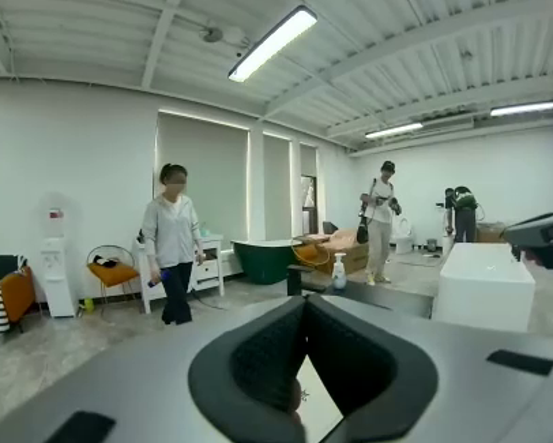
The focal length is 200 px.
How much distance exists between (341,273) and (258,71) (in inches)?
102.20

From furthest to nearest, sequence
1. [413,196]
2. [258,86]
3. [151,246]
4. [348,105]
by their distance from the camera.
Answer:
1. [413,196]
2. [348,105]
3. [258,86]
4. [151,246]

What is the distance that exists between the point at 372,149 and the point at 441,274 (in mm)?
4239

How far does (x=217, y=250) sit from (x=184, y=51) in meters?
2.385

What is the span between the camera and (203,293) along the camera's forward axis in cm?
266.8

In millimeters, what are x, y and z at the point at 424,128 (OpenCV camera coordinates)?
(3058, -1897, 3325)

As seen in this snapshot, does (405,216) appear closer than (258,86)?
No

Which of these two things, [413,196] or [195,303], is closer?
[195,303]

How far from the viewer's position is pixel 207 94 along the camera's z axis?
2.600 metres

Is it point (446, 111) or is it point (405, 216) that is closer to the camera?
point (446, 111)

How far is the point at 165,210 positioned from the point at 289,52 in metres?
2.081

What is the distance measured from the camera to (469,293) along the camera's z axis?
1152 millimetres

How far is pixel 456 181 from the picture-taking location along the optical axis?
342.8 centimetres

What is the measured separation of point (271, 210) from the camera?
3.817m

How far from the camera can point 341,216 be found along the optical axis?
5.158 meters

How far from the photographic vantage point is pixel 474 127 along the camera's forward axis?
8.799 feet

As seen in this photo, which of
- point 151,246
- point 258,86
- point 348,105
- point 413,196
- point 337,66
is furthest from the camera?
point 413,196

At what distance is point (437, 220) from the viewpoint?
3.860 metres

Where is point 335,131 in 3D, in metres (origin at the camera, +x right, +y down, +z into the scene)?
(1.275, -1.969, 4.074)

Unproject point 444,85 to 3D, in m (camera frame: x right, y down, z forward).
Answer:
(2.454, -1.986, 2.012)

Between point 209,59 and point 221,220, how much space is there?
224.2 centimetres

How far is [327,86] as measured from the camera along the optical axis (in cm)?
222.9

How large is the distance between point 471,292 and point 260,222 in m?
3.048
